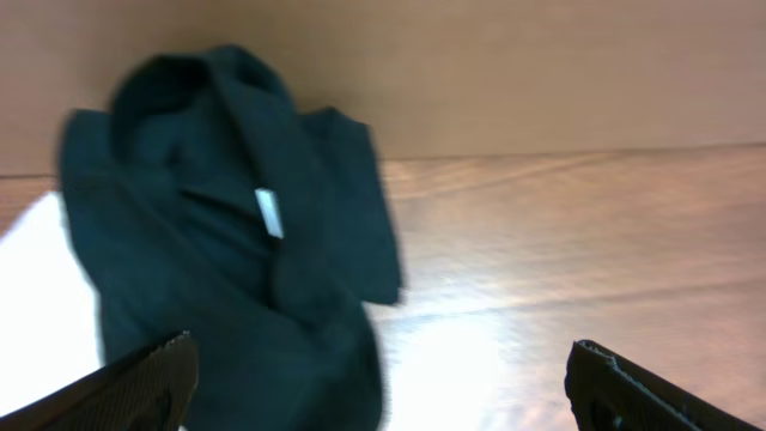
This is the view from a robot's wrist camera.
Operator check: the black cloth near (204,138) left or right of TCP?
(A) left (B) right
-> A
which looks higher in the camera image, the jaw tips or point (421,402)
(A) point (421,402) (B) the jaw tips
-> B
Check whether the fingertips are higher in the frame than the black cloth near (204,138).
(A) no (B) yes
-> A
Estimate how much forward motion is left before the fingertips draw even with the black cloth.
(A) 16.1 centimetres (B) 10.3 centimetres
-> A
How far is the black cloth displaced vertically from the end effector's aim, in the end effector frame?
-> 1.1 centimetres up
